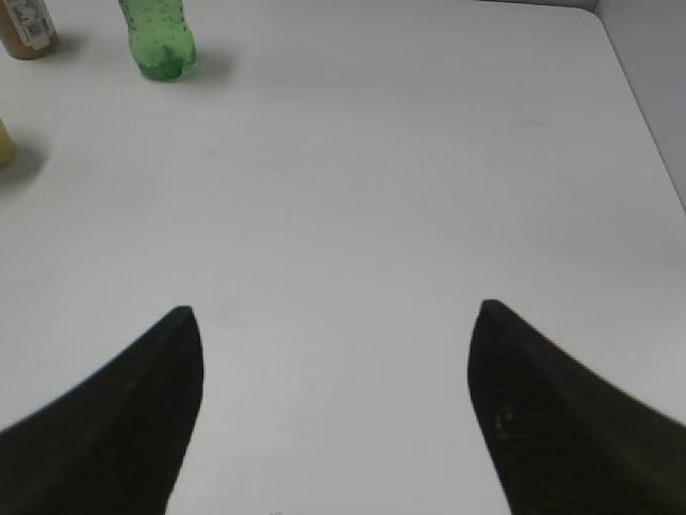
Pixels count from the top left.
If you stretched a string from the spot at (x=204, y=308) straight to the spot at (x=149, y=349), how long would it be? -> 11.0 inches
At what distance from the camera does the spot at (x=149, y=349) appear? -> 3.8 inches
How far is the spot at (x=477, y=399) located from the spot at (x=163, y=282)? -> 12.0 inches
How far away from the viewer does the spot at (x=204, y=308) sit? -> 14.5 inches
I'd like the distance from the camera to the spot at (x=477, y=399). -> 4.6 inches
